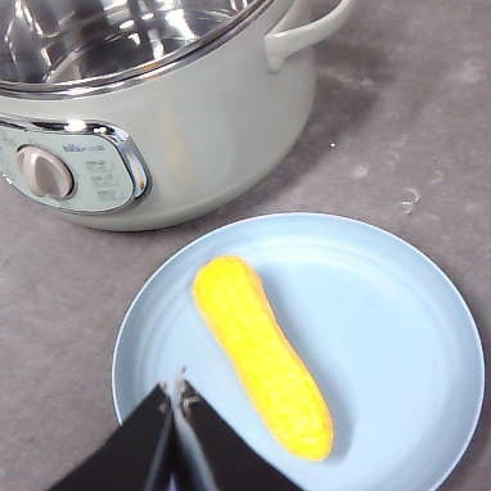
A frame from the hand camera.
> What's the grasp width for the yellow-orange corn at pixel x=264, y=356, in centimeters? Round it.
3 centimeters
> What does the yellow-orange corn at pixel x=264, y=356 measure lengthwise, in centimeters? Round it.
13 centimeters
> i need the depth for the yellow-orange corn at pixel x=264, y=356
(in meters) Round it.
0.32 meters
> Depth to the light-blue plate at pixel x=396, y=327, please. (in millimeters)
338 millimeters
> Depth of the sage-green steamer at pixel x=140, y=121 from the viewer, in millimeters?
324 millimeters
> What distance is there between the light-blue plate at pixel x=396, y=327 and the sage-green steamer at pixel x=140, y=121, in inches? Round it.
7 inches
